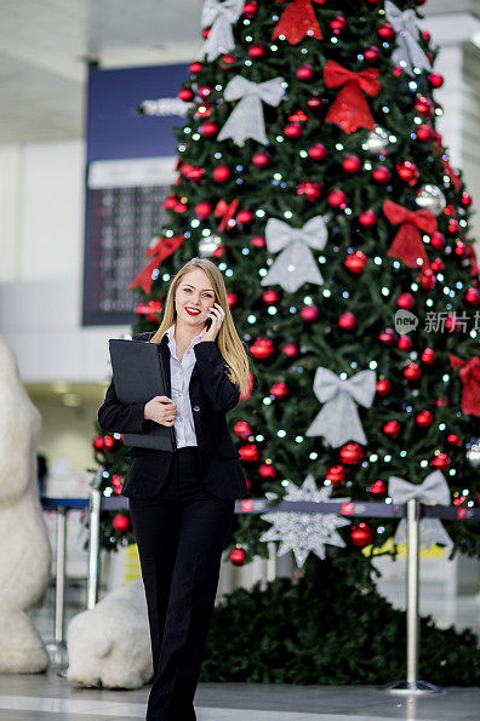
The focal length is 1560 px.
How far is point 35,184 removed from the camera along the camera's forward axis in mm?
19803

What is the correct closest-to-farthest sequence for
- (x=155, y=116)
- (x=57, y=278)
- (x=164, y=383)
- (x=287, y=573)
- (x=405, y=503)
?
(x=164, y=383) < (x=405, y=503) < (x=287, y=573) < (x=155, y=116) < (x=57, y=278)

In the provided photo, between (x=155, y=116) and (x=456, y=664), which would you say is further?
(x=155, y=116)

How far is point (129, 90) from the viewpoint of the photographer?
15728 millimetres

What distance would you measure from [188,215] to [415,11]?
1.61 meters

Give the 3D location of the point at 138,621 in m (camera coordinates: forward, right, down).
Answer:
(7.14, -0.46, 1.18)

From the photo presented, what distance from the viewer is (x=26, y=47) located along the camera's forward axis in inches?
622

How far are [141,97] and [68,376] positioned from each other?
4.02 metres

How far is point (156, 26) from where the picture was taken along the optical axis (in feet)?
49.5

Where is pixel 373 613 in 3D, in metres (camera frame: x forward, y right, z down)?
(7.63, 0.65, 1.23)

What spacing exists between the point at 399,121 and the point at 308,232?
74cm

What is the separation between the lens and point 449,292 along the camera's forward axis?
7761 mm

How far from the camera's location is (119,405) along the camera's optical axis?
4.91m

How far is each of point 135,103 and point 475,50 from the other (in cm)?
345

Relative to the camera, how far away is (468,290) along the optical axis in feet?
25.9

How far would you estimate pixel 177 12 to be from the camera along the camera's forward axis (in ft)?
48.1

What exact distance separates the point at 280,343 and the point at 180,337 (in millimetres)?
2537

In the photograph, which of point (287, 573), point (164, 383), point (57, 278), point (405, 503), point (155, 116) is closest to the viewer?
point (164, 383)

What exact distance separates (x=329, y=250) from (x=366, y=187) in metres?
0.37

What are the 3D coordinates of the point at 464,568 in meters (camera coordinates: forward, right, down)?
(15.93, 2.29, 2.12)

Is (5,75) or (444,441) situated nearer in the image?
(444,441)

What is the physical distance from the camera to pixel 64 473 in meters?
20.2

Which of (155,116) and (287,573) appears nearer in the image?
(287,573)
